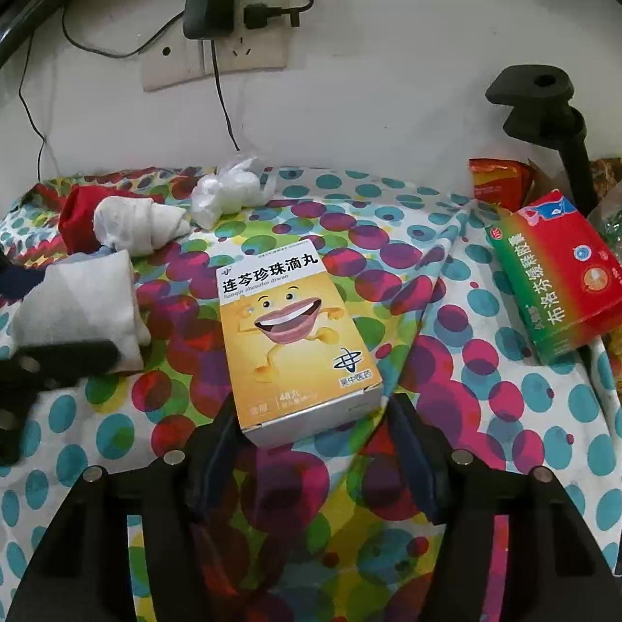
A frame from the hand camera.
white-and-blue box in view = no
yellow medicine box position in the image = (294, 335)
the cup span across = not visible
